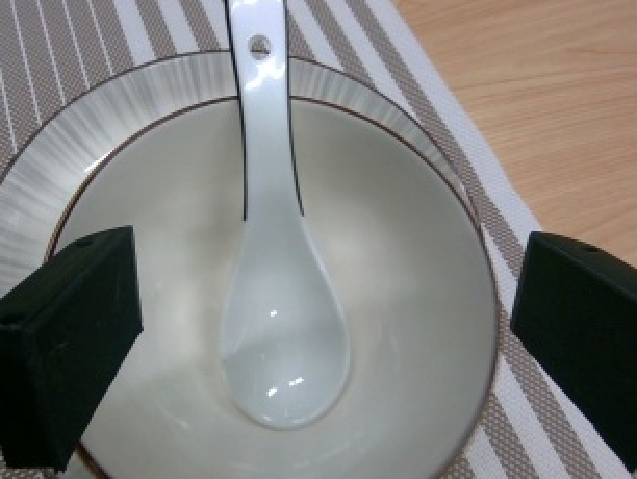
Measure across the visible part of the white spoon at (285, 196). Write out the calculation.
Physical span ~ 11.9 cm
Edges: (285, 32), (285, 427)
Span in pixels = 427 - 32 = 395 px
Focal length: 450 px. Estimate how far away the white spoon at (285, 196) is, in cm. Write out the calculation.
Depth = focal length * physical span / span in pixels = 450 * 11.9 / 395 = 13.6 cm
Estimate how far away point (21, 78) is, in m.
0.223
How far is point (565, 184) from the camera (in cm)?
22.0
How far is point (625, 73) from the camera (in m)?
0.252
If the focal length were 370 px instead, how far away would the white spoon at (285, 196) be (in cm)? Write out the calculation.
Depth = focal length * physical span / span in pixels = 370 * 11.9 / 395 = 11.1 cm
